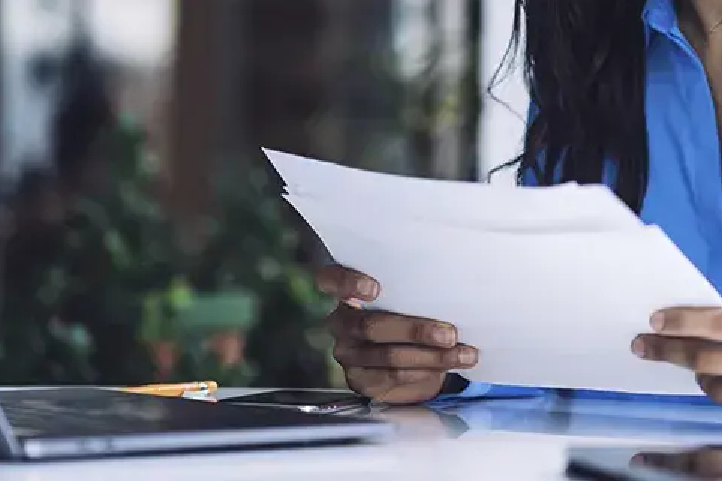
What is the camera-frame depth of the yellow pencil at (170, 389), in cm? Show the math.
Edges: (121, 390), (218, 384)
Real span across the line of sight ≈ 7.1 cm
Span in the image = √((218 − 121)² + (390 − 384)²) = 97 px
Focal length ≈ 1700 px
Distance = focal length × real span ÷ span in the image = 1700 × 7.1 ÷ 97 = 124.4 cm
